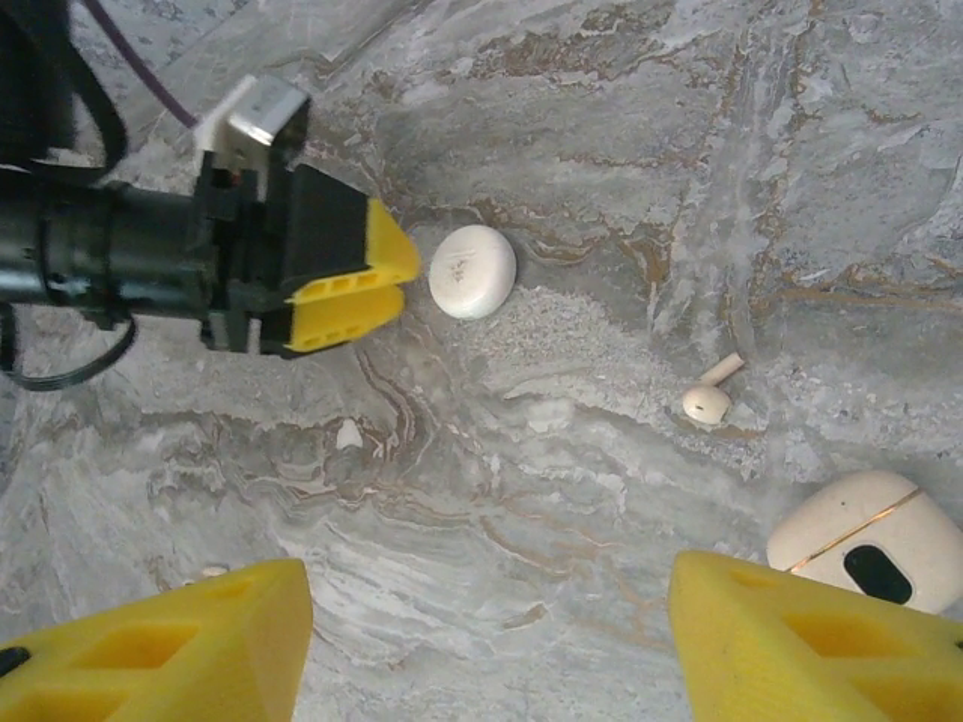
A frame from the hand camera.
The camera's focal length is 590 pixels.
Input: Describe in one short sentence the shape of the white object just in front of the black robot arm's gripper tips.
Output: It is round, like a smooth disc.
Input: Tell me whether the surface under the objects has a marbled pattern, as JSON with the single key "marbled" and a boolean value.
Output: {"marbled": true}
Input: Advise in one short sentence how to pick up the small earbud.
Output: Grip it gently by its stem, without squeezing hard.
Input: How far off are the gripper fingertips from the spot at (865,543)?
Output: roughly 15.0 cm
